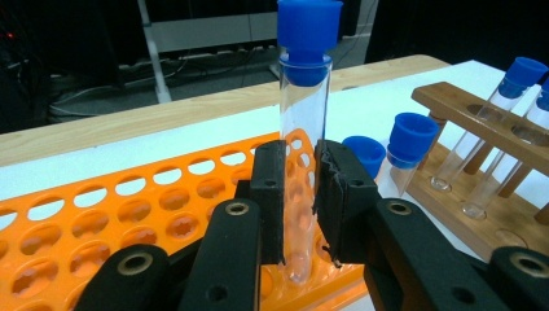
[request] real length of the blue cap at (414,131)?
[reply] 1 inch
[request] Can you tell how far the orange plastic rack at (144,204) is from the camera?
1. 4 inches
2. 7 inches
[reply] 2
